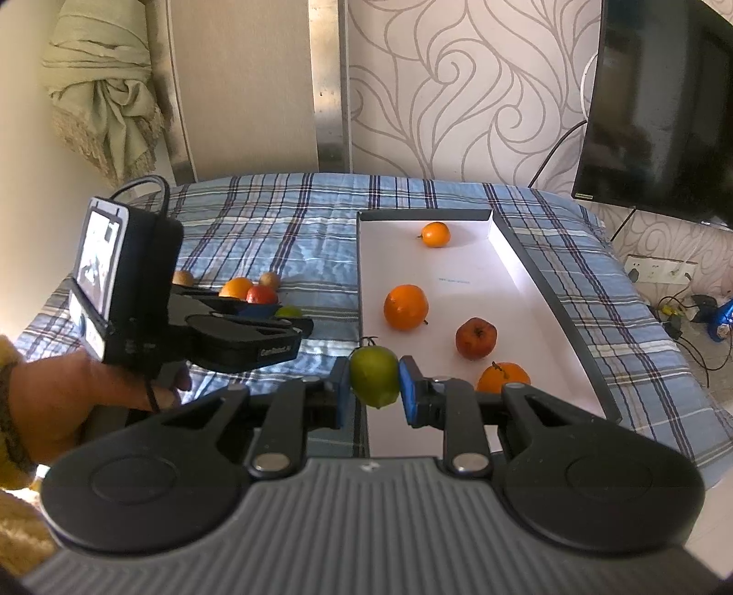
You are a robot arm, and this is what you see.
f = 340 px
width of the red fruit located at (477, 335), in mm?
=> approximately 34 mm
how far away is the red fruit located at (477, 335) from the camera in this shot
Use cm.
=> approximately 25.1 cm
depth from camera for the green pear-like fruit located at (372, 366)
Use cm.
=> approximately 13.3 cm
